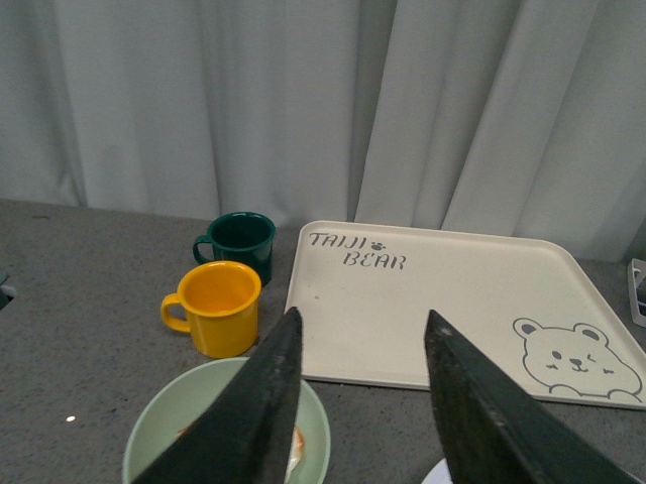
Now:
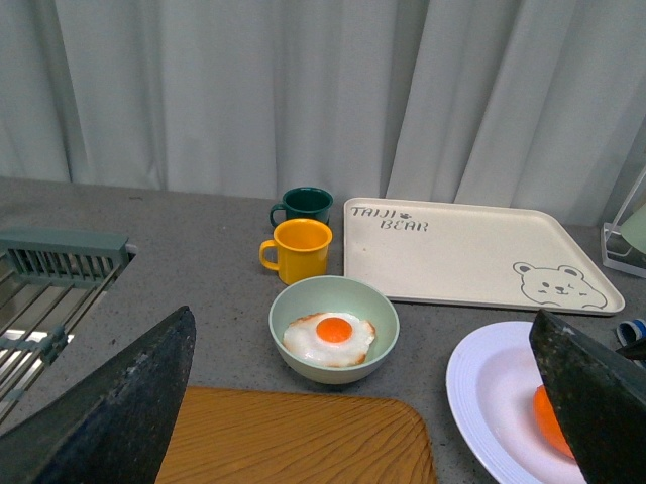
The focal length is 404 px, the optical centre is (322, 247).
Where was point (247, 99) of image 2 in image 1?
[170, 94]
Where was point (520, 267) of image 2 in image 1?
[522, 326]
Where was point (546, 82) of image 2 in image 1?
[565, 77]
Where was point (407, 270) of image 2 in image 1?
[369, 331]
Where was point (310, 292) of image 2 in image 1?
[212, 384]
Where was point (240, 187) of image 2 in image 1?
[173, 204]
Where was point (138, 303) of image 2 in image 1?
out of view
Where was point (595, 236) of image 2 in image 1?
[620, 277]
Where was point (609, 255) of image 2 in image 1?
[641, 309]
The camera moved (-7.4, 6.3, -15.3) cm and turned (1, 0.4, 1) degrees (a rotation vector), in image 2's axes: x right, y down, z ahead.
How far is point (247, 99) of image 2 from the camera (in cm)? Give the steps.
Same point in image 1: (170, 94)
Lens distortion: small
With the camera's turn undone = (170, 94) rotated by (-1, -0.4, -1) degrees = (165, 104)
Shift in x = 165 − 247 = -82 px
Pixels from centre = 165 − 322 = -157 px
Depth = (focal length × move right − pixels from centre × move ahead) ÷ shift = (404 × (-7.4) − (-157) × (-15.3)) ÷ (-82) = (-2989.6 − 2402.1) ÷ (-82) = -5391.7 ÷ (-82) = 65.8 cm
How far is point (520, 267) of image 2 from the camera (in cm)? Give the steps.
Same point in image 1: (522, 326)
Lens distortion: small
With the camera's turn undone = (522, 326) rotated by (-1, -0.4, -1) degrees = (521, 330)
Shift in y = 330 − 267 = 63 px
Pixels from centre = 330 − 247 = 83 px
Depth = (focal length × move down − pixels from centre × move ahead) ÷ shift = (404 × 6.3 − 83 × (-15.3)) ÷ 63 = (2545.2 − (-1269.9)) ÷ 63 = 3815.1 ÷ 63 = 60.6 cm
